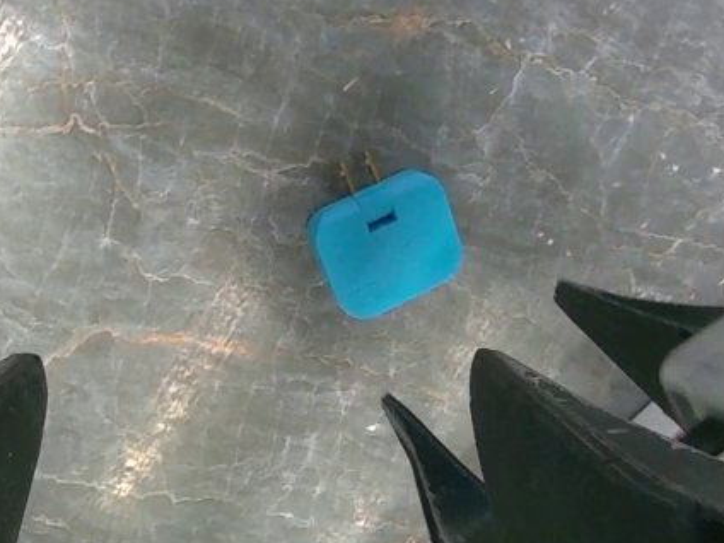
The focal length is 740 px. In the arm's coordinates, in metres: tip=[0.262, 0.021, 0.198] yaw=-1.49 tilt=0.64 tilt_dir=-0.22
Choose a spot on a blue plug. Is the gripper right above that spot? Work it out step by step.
Blue plug: at (386, 231)
Going straight down, the gripper lands at: (163, 205)
Error right in the picture: about 0.099 m
Error up in the picture: about -0.013 m
Picture right, in the arm's axes = (cos(yaw), sin(yaw)) = (cos(-1.49), sin(-1.49)) = (0.081, -0.997)
Picture up, in the arm's axes = (-sin(yaw), cos(yaw)) = (0.997, 0.081)
Move = error right * picture right + error up * picture up = 0.099 * (0.081, -0.997) + (-0.013) * (0.997, 0.081) = (-0.005, -0.100) m
Target = tip + move = (0.262, 0.021) + (-0.005, -0.100) = (0.257, -0.079) m
Length of the move = sqrt((-0.005)^2 + (-0.100)^2) = 0.100 m
Lined up (within 0.02 m)? 0.100 >= 0.02, so no
